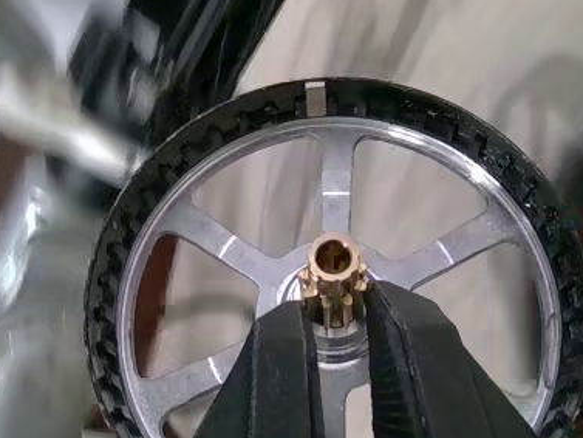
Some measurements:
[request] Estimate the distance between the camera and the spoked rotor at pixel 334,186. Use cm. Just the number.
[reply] 12.0
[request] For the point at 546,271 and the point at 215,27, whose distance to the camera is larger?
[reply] point at 215,27
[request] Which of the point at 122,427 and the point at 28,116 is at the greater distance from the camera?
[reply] point at 28,116
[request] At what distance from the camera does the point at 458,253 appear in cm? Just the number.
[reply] 11.4
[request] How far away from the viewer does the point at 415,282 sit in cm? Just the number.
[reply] 11.5
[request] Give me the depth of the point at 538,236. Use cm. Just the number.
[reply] 11.1
